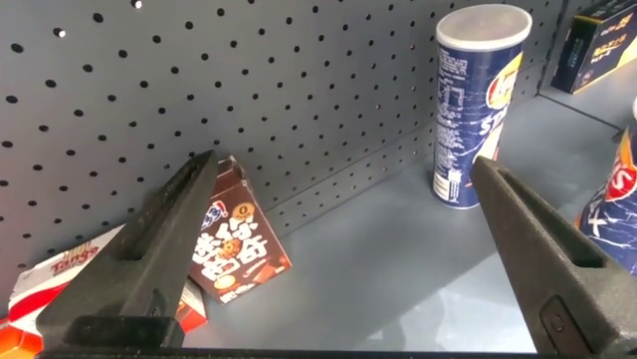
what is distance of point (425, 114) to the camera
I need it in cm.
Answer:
40.5
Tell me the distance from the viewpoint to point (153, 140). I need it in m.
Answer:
0.266
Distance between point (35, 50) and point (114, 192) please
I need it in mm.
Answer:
121
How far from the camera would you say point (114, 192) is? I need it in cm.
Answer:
27.9
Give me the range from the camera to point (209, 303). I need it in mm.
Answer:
365
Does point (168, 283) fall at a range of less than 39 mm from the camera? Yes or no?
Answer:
No
